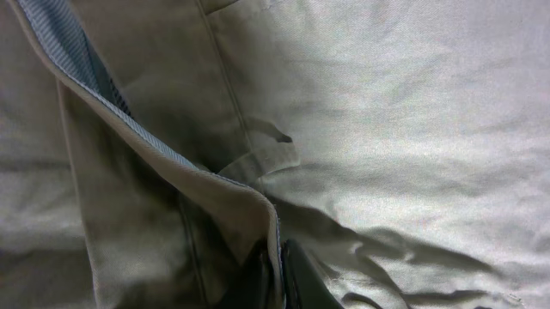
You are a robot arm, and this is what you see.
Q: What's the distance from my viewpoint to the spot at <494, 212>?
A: Measured from the camera, the spot at <494, 212> is 6.2 in away.
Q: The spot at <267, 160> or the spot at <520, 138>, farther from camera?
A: Of the spot at <267, 160> and the spot at <520, 138>, the one with the larger depth is the spot at <520, 138>.
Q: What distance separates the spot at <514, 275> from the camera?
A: The estimated depth of the spot at <514, 275> from the camera is 6.4 in.
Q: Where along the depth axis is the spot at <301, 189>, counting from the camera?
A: Relative to the camera, the spot at <301, 189> sits at a depth of 4.9 in.
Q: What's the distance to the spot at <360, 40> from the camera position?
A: The depth of the spot at <360, 40> is 5.0 in.
